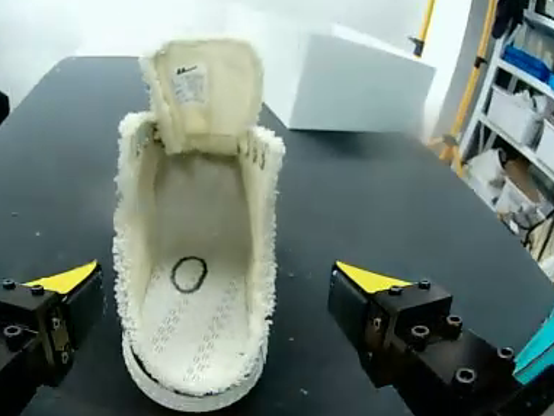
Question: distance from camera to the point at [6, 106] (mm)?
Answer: The distance from the camera to the point at [6, 106] is 882 mm.

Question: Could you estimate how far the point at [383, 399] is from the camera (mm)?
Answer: The depth of the point at [383, 399] is 159 mm.

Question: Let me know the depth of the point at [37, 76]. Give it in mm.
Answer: The point at [37, 76] has a depth from the camera of 1096 mm.

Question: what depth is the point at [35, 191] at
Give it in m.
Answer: The distance from the camera to the point at [35, 191] is 0.211 m.

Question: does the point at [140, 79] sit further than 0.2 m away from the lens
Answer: Yep.

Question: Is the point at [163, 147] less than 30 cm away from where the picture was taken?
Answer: Yep.

